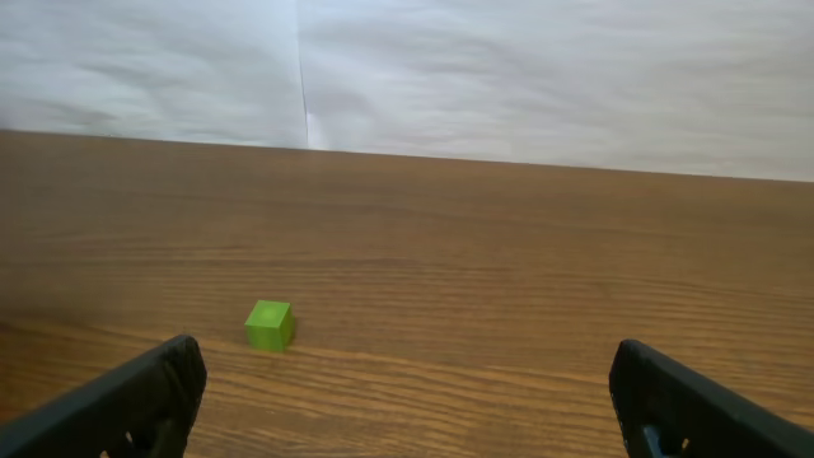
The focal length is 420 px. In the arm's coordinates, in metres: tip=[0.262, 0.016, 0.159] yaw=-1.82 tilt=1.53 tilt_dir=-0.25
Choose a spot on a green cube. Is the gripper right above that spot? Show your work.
Green cube: at (269, 323)
Spot straight below the gripper: below the picture
Error right in the picture ≈ -0.102 m
Error up in the picture ≈ 0.159 m
Picture right, in the arm's axes = (cos(yaw), sin(yaw)) = (cos(-1.82), sin(-1.82)) = (-0.247, -0.969)
Picture up, in the arm's axes = (-sin(yaw), cos(yaw)) = (0.969, -0.247)
Move = error right × picture right + error up × picture up = -0.102 × (-0.247, -0.969) + 0.159 × (0.969, -0.247) = (0.179, 0.060) m
Target = tip + move = (0.262, 0.016) + (0.179, 0.060) = (0.441, 0.076) m
Distance to move = √(0.179² + 0.060²) = 0.189 m
Lined up (within 0.02 m)? 0.189 ≥ 0.02, so no
